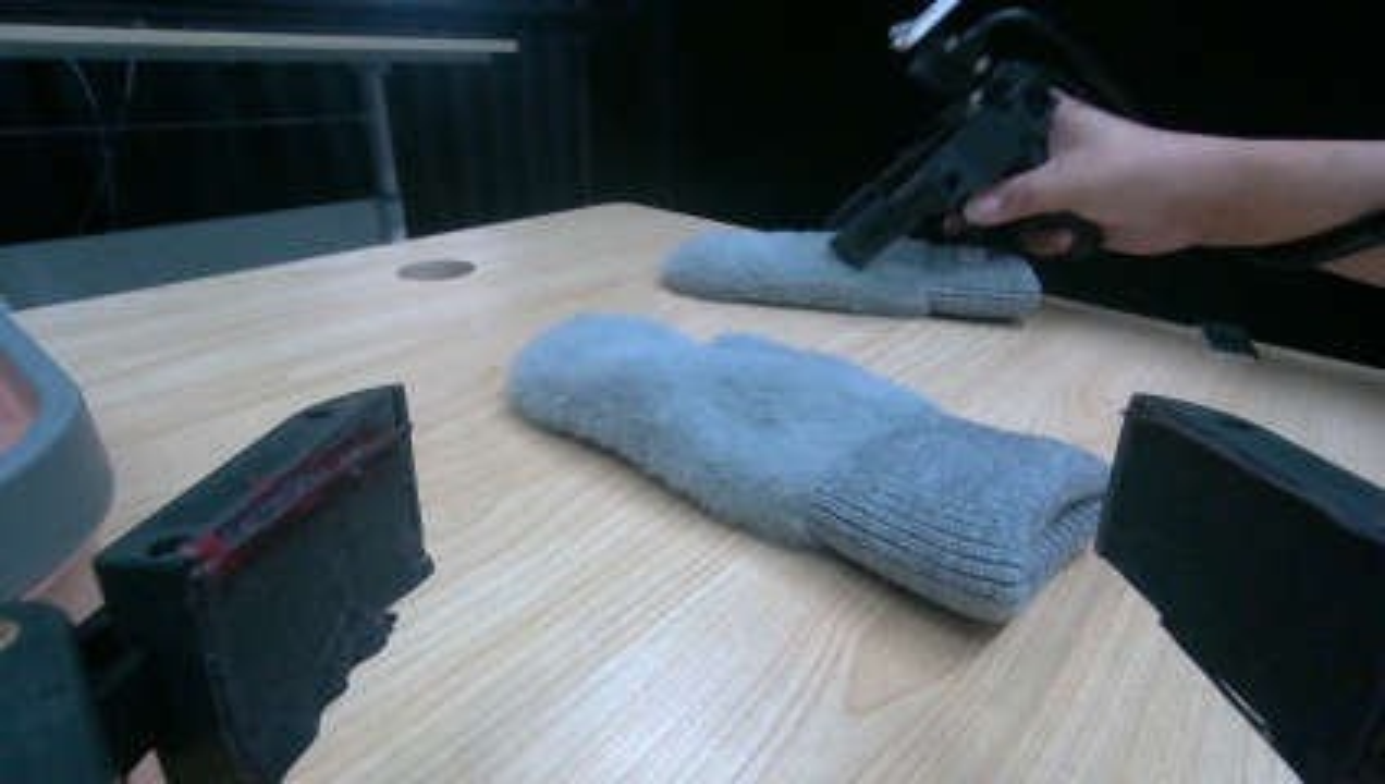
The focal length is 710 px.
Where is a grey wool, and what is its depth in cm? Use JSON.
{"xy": [805, 449], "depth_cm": 23.0}
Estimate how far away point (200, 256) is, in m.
1.282
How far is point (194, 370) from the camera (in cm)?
32.5
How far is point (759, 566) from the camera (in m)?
0.213
